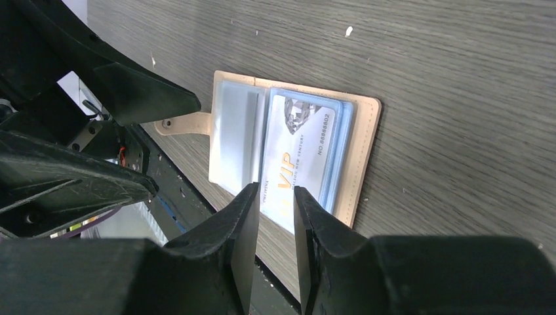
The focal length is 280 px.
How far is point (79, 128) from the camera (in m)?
0.211
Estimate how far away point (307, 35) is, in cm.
18.0
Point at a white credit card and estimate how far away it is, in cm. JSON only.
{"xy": [299, 126], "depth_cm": 18.4}
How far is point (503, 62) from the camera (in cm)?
11.3
